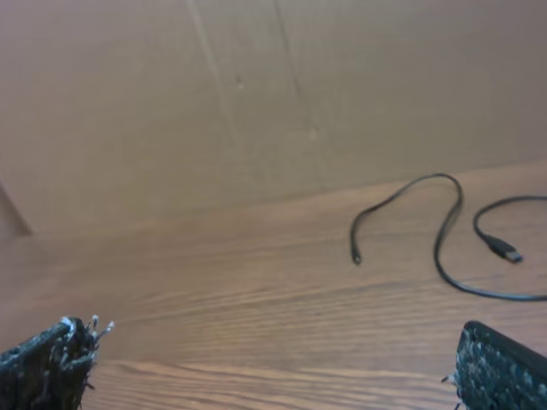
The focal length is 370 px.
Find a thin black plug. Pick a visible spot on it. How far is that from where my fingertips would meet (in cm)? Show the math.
Where the fingertips would meet: pixel (278, 338), depth ≈ 9.5 cm
Thin black plug: pixel (501, 248), depth ≈ 40.2 cm
Forward = object depth - fingertip depth = 40.2 - 9.5 = 30.7 cm
Right of the fingertips ≈ 24.3 cm
Down from the fingertips ≈ 1.5 cm
Distance = √(forward² + right² + down²) = √(30.7² + 24.3² + 1.5²) = 39.2 cm
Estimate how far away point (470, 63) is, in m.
0.519
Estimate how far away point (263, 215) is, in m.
0.665
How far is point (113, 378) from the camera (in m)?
0.418
